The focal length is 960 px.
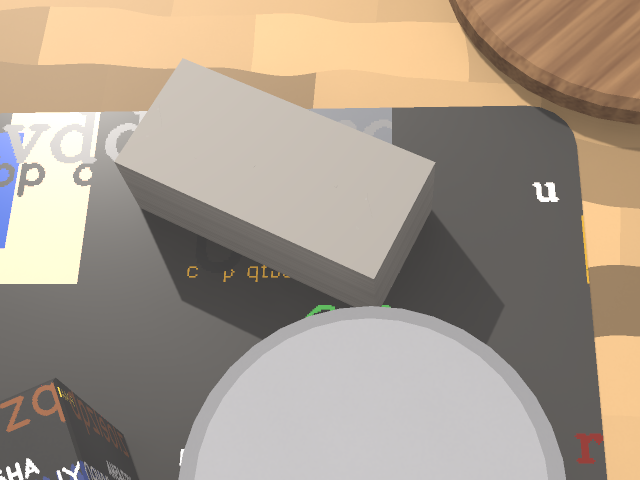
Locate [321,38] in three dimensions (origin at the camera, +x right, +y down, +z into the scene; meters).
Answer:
(0.001, -0.074, 0.353)

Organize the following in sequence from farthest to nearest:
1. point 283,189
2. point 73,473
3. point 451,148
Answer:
point 451,148 → point 283,189 → point 73,473

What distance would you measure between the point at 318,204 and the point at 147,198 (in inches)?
2.47

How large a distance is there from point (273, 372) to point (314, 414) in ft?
0.04

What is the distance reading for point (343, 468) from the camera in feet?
0.59

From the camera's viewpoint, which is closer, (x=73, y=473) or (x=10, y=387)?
(x=73, y=473)

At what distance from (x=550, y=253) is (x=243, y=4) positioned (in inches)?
5.80

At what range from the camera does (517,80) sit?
0.34 metres

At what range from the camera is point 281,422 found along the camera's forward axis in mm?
185

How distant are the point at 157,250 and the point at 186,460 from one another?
0.476ft

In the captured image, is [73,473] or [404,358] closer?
[404,358]

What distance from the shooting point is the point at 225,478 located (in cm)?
18.1

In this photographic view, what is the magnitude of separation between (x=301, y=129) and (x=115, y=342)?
9.1cm

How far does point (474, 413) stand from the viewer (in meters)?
0.18

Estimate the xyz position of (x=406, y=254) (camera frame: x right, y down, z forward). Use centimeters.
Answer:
(2.8, 0.5, 31.2)

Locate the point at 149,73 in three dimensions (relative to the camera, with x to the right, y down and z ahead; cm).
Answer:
(-6.2, -6.1, 35.2)

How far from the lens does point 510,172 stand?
0.33 metres

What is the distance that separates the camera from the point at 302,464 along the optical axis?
0.18 meters

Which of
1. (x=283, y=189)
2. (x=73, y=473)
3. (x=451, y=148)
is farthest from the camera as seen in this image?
(x=451, y=148)

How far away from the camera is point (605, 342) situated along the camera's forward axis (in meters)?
0.30

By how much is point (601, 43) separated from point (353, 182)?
105 millimetres

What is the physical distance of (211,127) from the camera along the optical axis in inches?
11.89

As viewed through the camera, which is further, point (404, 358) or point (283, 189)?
point (283, 189)
